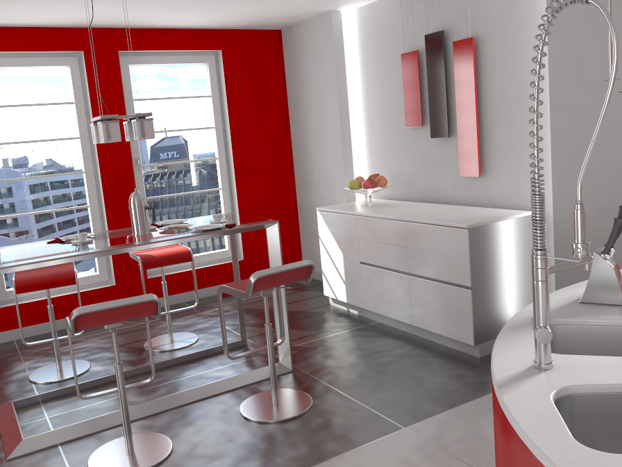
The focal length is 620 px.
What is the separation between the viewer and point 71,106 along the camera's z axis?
5.48 meters

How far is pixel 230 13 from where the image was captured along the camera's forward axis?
529 cm

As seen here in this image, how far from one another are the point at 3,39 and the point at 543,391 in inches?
201

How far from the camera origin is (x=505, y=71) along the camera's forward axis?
4220mm

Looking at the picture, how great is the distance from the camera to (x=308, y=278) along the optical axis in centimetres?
341

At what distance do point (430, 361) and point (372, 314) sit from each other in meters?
1.02

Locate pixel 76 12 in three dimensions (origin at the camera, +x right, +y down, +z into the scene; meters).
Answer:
(-1.82, -1.71, 4.76)

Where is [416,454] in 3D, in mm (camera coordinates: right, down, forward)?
(495, 1036, 2909)

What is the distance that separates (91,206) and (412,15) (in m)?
3.27

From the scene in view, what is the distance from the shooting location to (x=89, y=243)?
11.9 feet

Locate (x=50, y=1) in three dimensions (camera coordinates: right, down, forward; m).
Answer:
(-1.84, -1.64, 4.33)

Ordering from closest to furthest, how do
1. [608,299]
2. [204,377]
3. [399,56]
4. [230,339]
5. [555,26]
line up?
1. [608,299]
2. [555,26]
3. [204,377]
4. [230,339]
5. [399,56]

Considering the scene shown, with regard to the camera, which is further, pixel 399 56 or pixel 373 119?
pixel 373 119

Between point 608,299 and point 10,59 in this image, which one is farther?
point 10,59

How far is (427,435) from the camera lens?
3071mm

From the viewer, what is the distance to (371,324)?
4.87m

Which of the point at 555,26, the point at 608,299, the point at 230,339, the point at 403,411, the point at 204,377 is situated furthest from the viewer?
the point at 230,339

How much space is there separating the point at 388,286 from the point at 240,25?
2981mm

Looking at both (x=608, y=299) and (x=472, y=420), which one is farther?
(x=472, y=420)

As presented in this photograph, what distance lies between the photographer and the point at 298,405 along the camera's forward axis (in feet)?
11.5

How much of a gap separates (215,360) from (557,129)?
2736 millimetres

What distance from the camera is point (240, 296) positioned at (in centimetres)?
326

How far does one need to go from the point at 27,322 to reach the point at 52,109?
1860 millimetres
